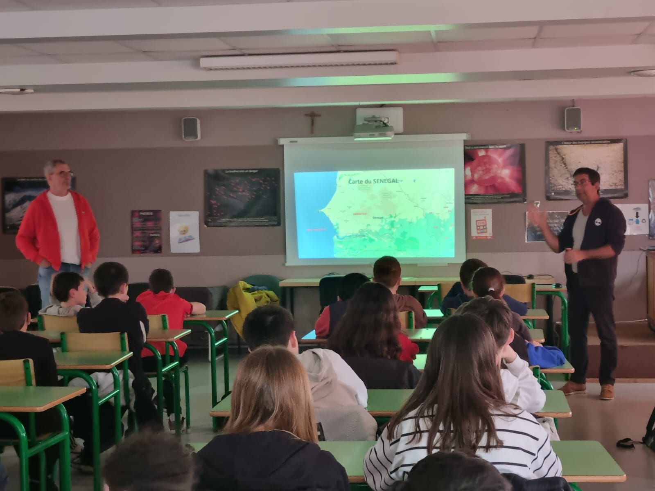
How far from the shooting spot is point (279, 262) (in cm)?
816

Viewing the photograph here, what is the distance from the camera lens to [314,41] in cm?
570

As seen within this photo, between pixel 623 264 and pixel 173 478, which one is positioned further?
pixel 623 264

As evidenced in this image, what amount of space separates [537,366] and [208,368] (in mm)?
4374

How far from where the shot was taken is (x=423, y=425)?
6.04ft

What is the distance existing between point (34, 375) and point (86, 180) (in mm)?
5697

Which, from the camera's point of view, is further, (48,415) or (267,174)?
(267,174)

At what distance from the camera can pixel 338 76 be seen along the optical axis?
20.0 ft

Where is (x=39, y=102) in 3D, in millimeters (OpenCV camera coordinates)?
(-3025, -1507, 7484)

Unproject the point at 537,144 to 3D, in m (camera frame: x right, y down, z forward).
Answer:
(2.28, -1.10, 7.73)

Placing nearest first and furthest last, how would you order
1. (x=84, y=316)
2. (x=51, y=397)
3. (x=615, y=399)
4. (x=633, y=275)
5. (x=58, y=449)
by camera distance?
(x=51, y=397) → (x=58, y=449) → (x=84, y=316) → (x=615, y=399) → (x=633, y=275)

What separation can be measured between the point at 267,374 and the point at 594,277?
13.6ft

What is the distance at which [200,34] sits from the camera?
15.6 feet

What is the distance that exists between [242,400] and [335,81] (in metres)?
4.93

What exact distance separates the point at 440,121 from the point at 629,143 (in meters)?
2.01

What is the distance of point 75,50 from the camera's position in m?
5.89

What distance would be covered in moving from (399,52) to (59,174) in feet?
9.84

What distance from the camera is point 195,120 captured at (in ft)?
26.6

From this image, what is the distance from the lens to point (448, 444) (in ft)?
5.81

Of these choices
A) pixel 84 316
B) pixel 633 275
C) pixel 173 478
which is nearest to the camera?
pixel 173 478

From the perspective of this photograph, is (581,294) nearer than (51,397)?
No

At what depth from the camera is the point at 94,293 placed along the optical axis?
5590mm

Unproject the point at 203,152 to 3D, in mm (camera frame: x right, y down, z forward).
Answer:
(-1429, -1076, 8195)
